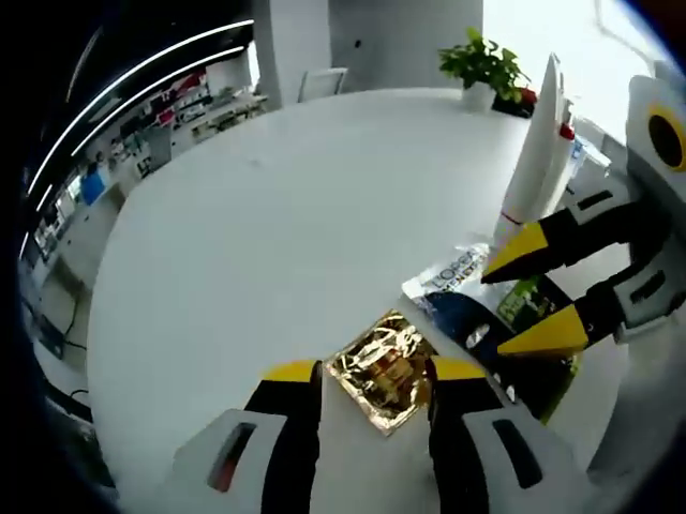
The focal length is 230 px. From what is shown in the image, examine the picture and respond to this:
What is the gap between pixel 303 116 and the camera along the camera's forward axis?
0.57m

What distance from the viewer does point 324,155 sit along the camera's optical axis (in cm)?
34.1

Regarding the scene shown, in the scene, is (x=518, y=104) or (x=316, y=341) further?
(x=518, y=104)

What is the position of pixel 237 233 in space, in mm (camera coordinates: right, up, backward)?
(-146, 34, -228)

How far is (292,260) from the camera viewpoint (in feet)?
0.65

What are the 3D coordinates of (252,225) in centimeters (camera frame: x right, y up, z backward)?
(-13.0, 4.4, -23.5)

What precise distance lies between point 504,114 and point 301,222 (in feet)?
3.42

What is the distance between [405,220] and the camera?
0.738 ft

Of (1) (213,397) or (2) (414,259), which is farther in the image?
(2) (414,259)

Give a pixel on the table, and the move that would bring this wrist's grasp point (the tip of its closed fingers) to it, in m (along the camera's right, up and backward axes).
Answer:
[268,236], offset (-0.099, 0.079, -0.097)

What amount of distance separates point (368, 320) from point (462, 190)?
208 millimetres

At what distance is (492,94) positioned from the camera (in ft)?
1.99

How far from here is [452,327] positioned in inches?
5.80

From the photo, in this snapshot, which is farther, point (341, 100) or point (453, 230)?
point (341, 100)

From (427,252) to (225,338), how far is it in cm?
18.7

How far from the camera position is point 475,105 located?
2.150 feet

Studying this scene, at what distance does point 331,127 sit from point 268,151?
6.31 inches

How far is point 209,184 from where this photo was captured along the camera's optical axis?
1.075ft
